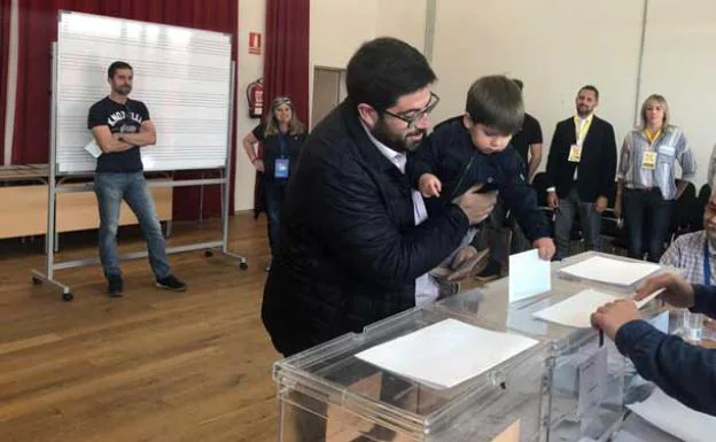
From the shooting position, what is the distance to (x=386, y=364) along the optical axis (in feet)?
3.53

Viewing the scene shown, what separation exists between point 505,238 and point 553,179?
0.64 m

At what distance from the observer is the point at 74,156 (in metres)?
4.61

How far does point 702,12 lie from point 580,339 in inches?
217

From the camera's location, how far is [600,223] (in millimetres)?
5637

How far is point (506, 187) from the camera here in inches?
85.0

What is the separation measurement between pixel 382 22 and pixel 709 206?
659 centimetres

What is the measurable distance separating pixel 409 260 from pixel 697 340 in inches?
34.7

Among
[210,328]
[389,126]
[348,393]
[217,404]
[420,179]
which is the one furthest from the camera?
[210,328]

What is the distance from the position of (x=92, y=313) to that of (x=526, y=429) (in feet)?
11.5

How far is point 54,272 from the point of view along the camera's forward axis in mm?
4965

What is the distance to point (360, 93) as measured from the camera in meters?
1.39

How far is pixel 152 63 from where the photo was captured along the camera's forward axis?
506 cm

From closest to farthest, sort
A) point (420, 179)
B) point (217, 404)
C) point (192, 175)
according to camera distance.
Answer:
point (420, 179)
point (217, 404)
point (192, 175)

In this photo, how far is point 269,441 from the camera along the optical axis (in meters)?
2.71

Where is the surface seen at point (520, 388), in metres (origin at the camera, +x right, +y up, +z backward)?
(0.27, -0.28, -1.14)

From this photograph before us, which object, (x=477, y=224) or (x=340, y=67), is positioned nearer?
(x=477, y=224)

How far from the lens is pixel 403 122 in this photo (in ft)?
4.58

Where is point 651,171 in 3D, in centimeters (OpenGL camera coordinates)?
(214, 36, -506)

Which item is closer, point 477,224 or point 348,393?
point 348,393

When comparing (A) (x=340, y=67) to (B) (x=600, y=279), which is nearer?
(B) (x=600, y=279)

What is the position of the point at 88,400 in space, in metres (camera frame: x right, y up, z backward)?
(-1.16, -0.77, -3.00)

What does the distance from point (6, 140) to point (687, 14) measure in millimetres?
5845
